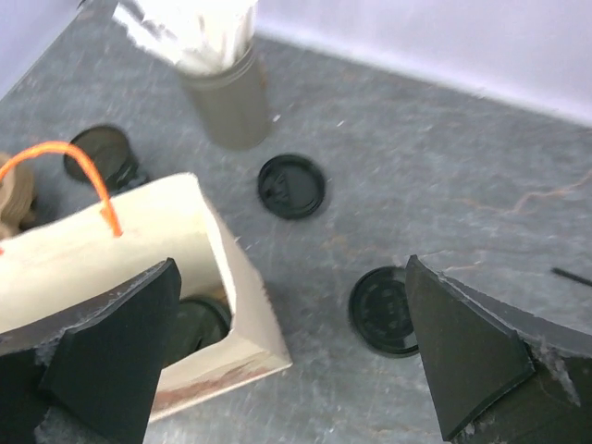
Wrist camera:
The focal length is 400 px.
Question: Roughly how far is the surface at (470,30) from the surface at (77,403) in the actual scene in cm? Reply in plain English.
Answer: I'd say 62.5cm.

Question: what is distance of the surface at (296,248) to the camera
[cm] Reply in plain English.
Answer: About 52.7cm.

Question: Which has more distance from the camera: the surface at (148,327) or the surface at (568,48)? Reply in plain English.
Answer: The surface at (568,48).

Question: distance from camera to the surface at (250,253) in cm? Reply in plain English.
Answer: Looks like 53.0cm.

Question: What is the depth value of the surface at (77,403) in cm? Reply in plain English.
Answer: Around 8.0cm.

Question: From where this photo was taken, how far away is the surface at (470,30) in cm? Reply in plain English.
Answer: It's 54.8cm away.

